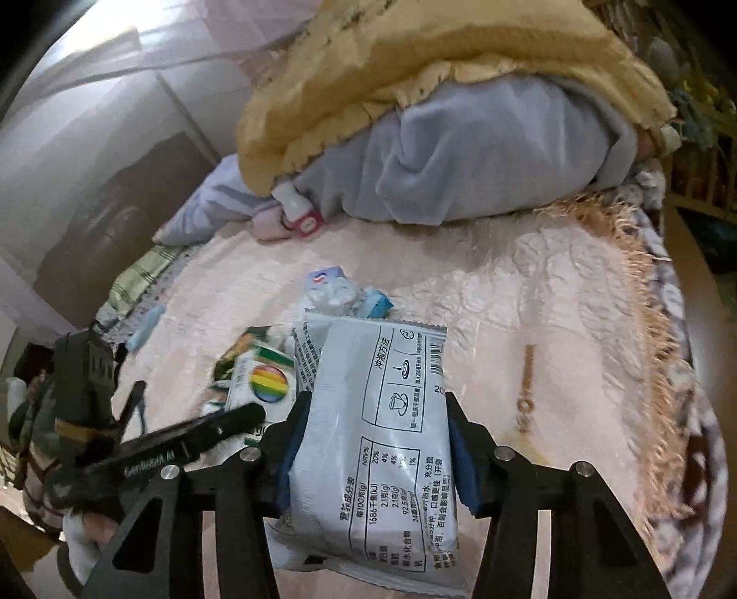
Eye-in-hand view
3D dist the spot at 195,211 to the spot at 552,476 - 123.1 centimetres
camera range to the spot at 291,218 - 45.2 centimetres
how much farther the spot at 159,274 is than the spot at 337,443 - 101.6 centimetres
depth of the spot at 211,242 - 76.3 centimetres
